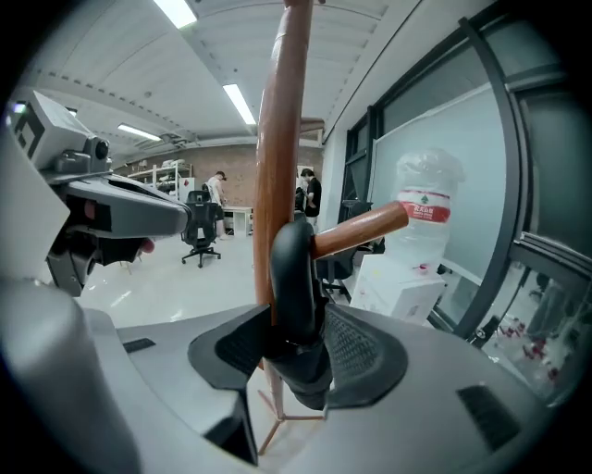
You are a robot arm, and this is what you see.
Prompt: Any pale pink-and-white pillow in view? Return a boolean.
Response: False

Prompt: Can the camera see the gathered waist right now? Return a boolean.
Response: False

Prompt: The spot at (379, 304) or the spot at (426, 219): which one is nearer the camera?
Response: The spot at (426, 219)

Prompt: Check whether the camera can see a wooden coat stand. Return a boolean.
Response: True

